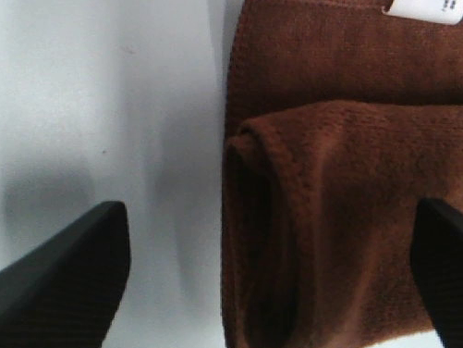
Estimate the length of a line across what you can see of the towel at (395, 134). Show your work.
Real span ≈ 10.2 cm
Edge pixels: (395, 18), (395, 336)
Span in pixels = 336 − 18 = 318 px
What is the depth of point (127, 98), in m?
0.138
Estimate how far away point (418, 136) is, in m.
0.127
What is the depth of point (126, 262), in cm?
11.8
